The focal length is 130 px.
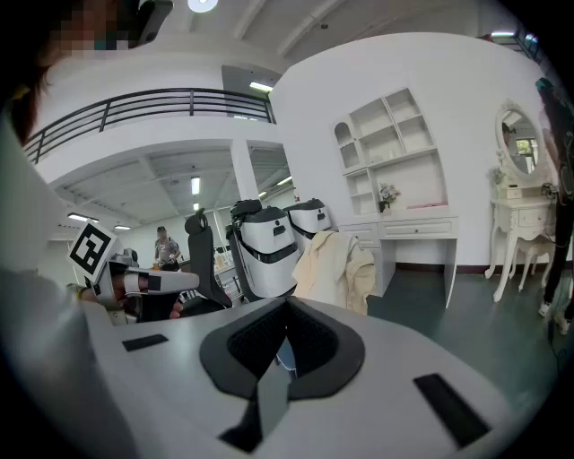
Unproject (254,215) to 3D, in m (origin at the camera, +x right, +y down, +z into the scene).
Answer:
(-0.306, -0.126, 1.184)

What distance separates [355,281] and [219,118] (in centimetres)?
257.0

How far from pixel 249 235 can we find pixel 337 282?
2.909 feet

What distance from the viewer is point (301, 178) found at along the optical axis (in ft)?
7.232

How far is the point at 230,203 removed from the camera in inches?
179.51

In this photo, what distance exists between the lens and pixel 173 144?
1315 millimetres

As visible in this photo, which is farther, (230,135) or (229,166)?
(229,166)

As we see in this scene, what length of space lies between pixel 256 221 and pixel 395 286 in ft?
5.086

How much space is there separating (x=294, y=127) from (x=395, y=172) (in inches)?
68.54

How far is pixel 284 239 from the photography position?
131.8cm

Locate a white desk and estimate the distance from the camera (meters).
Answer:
[408,236], 0.795 meters

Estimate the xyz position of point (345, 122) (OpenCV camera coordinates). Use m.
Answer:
(0.615, -1.159, 1.175)

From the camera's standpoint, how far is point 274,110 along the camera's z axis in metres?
2.187

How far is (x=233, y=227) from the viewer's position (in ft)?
4.128

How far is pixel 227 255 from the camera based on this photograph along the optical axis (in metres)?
1.895

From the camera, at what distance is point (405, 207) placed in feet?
3.844

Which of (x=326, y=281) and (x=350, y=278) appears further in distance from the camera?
(x=326, y=281)

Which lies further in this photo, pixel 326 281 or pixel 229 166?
pixel 229 166
